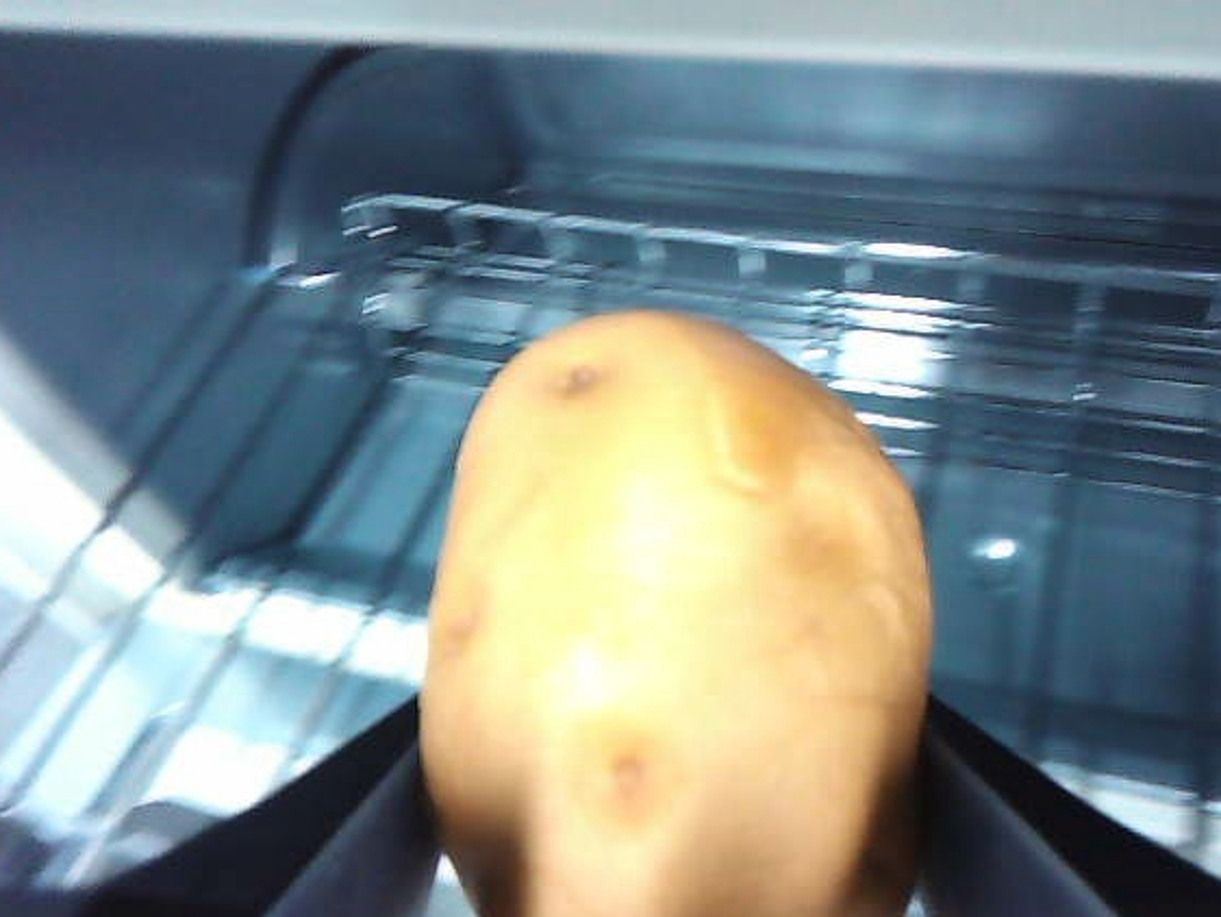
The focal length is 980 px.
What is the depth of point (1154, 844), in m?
0.091
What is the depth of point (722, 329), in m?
0.108
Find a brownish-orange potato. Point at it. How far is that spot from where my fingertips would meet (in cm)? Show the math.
Where the fingertips would meet: at (688, 707), depth ~ 13.4 cm
Brownish-orange potato: at (674, 700), depth ~ 8.5 cm
Forward = object depth - fingertip depth = 8.5 - 13.4 = -4.9 cm
Right of the fingertips ~ -0.1 cm
Down from the fingertips ~ -1.0 cm
Straight-line distance = sqrt(forward**2 + right**2 + down**2) = sqrt((-4.9)**2 + (-0.1)**2 + (-1.0)**2) = 5.0 cm
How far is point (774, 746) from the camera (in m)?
0.088
